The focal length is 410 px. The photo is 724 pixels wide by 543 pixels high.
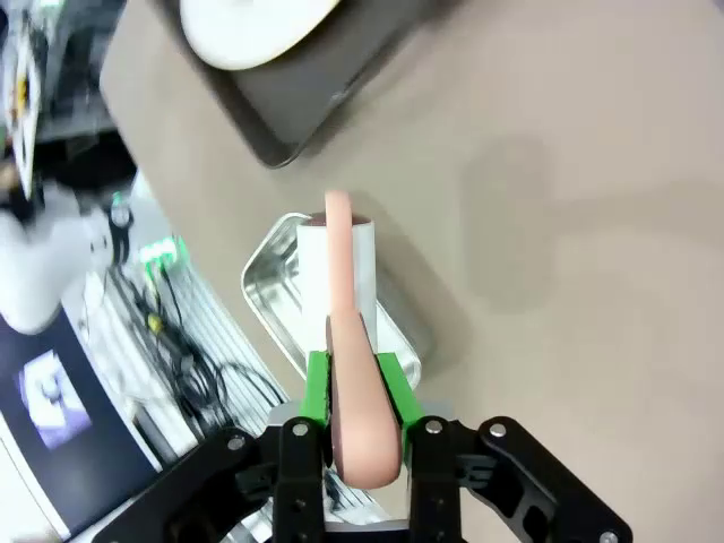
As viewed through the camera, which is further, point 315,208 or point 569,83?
point 315,208

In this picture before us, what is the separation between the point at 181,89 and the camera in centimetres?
44.7

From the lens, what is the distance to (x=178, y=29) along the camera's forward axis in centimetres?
39.5

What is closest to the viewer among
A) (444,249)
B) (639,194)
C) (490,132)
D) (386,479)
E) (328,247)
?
(386,479)

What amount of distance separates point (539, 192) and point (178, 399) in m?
0.95

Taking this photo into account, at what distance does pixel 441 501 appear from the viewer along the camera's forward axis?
8.2cm

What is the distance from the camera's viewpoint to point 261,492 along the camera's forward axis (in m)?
0.10

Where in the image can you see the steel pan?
(277, 296)

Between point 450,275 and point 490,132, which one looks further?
point 450,275

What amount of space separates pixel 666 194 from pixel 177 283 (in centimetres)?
85.5

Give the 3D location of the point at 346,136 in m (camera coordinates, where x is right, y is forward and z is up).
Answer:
(-0.015, 0.351, 0.126)

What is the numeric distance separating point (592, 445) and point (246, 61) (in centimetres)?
48.9

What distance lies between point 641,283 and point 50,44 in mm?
1844

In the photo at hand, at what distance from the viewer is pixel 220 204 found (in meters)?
0.47

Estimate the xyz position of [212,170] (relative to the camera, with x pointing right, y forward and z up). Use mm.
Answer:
(-182, 457, 129)

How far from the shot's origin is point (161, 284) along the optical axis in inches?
30.83

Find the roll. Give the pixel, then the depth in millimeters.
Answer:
(334, 266), 180 millimeters

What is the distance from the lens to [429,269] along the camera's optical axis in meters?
0.35

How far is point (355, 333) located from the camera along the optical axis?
0.16m
